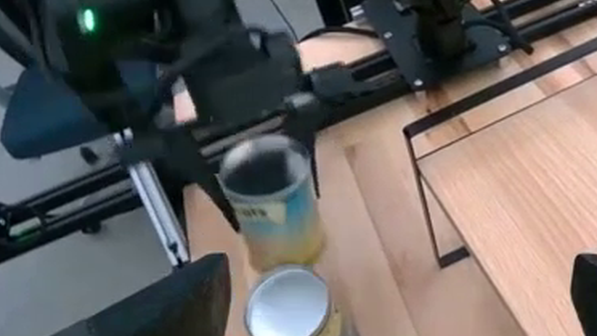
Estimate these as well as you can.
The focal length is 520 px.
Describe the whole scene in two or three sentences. A black robot arm with a small green light is gripping a metal can with a blue and yellow label, just above another can on a light wooden surface. A wooden panel with a black metal frame is on the right, and black rails run behind the work area. Dark gripper fingers show at the lower edges of the photo, and part of a dark blue seat is on the left.
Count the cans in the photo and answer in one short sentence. There are two cans.
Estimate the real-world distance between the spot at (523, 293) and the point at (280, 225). roughly 198 millimeters
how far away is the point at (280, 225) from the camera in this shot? roughly 413 millimeters
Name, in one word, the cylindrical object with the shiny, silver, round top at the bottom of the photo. Can
